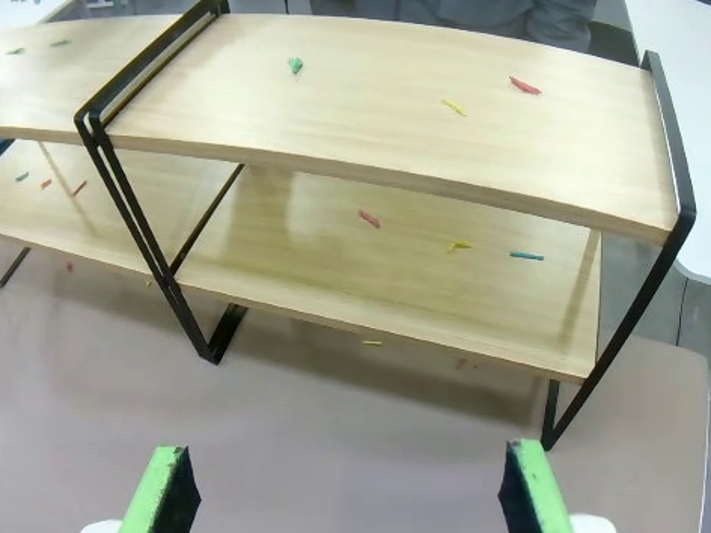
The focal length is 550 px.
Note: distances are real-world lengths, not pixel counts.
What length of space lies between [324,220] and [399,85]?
0.657 ft

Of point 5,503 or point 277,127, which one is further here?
point 5,503

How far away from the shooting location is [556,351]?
1.432 ft

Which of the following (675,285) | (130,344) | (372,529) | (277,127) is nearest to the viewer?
(277,127)

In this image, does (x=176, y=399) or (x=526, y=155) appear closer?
(x=526, y=155)

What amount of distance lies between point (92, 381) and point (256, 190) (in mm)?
322

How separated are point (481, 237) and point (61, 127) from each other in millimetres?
392

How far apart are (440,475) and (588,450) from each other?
0.17m

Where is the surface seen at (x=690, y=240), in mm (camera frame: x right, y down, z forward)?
(472, -45, 668)

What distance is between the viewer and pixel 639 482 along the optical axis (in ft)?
1.66

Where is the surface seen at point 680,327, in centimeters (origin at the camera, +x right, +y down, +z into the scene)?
(99.0, 16.8, 144.9)

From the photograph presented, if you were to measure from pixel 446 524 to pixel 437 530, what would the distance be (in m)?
0.01

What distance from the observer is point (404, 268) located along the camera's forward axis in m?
0.50

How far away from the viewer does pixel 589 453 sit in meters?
0.53

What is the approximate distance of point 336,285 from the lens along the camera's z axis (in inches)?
19.37

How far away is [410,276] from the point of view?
49.4 cm

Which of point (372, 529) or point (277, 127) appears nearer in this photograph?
point (277, 127)

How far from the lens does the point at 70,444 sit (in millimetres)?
571

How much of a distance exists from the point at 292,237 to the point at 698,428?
1.687ft

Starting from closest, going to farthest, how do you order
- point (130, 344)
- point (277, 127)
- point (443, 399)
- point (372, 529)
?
point (277, 127) < point (372, 529) < point (443, 399) < point (130, 344)

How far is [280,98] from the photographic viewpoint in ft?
1.23

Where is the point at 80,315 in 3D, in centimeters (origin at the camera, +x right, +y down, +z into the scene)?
(-38.3, 6.3, 69.0)

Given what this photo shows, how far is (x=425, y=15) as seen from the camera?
2.398ft
